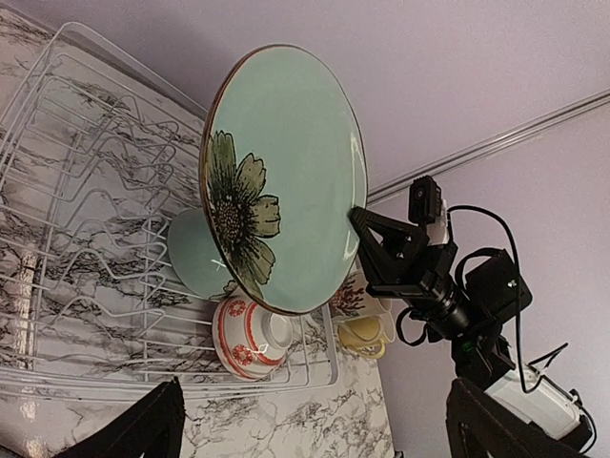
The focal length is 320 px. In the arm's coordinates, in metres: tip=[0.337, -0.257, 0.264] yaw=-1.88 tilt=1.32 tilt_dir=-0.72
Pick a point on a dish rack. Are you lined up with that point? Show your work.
Dish rack: at (100, 322)
Where the gripper would land, going straight down: (68, 396)
Error right in the picture ≈ 0.013 m
Error up in the picture ≈ 0.080 m
Picture right, in the arm's axes = (cos(yaw), sin(yaw)) = (cos(-1.88), sin(-1.88)) = (-0.304, -0.953)
Picture up, in the arm's axes = (-sin(yaw), cos(yaw)) = (0.953, -0.304)
Move = error right × picture right + error up × picture up = 0.013 × (-0.304, -0.953) + 0.080 × (0.953, -0.304) = (0.072, -0.037) m
Target = tip + move = (0.337, -0.257) + (0.072, -0.037) = (0.409, -0.294) m
Length of the move = √(0.072² + (-0.037)²) = 0.081 m
Lined up (within 0.02 m)? 0.081 ≥ 0.02, so no
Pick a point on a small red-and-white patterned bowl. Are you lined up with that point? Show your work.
Small red-and-white patterned bowl: at (253, 336)
Where the gripper would land, going straight down: (68, 396)
Error right in the picture ≈ 0.159 m
Error up in the picture ≈ 0.109 m
Picture right, in the arm's axes = (cos(yaw), sin(yaw)) = (cos(-1.88), sin(-1.88)) = (-0.304, -0.953)
Picture up, in the arm's axes = (-sin(yaw), cos(yaw)) = (0.953, -0.304)
Move = error right × picture right + error up × picture up = 0.159 × (-0.304, -0.953) + 0.109 × (0.953, -0.304) = (0.056, -0.185) m
Target = tip + move = (0.337, -0.257) + (0.056, -0.185) = (0.393, -0.442) m
Length of the move = √(0.056² + (-0.185)²) = 0.193 m
Lined up (within 0.02 m)? 0.193 ≥ 0.02, so no
